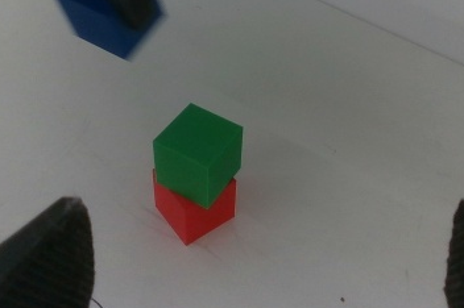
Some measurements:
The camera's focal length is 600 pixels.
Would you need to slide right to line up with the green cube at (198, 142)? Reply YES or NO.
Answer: NO
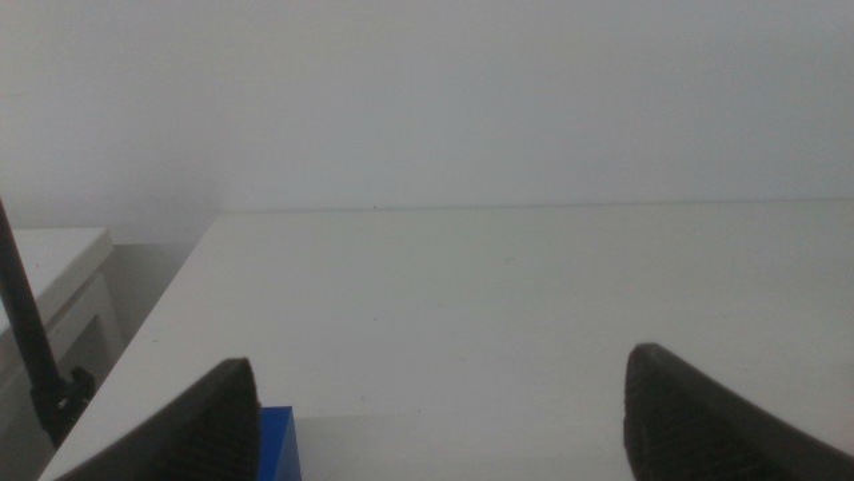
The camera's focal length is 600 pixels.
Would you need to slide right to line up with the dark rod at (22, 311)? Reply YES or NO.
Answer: NO
